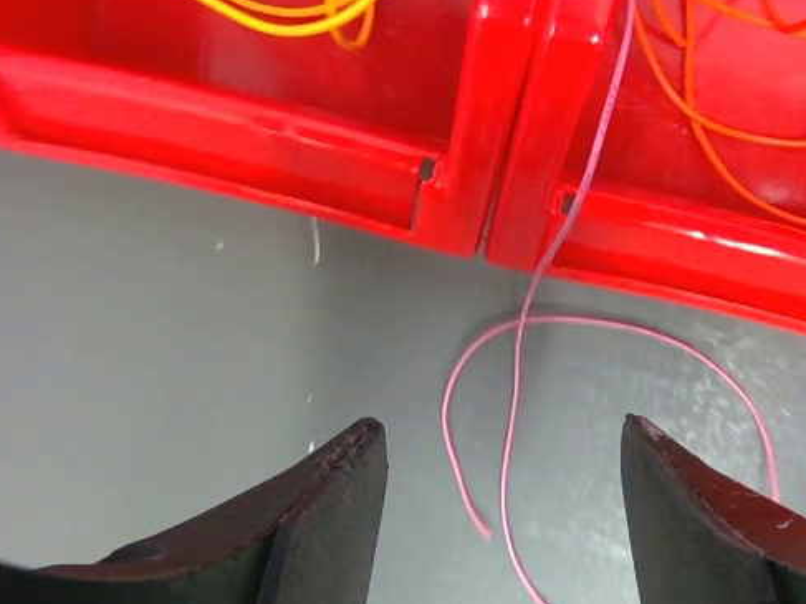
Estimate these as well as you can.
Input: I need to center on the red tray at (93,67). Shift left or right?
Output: Left.
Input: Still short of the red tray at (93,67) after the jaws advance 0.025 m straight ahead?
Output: Yes.
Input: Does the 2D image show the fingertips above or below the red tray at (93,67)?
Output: Below.
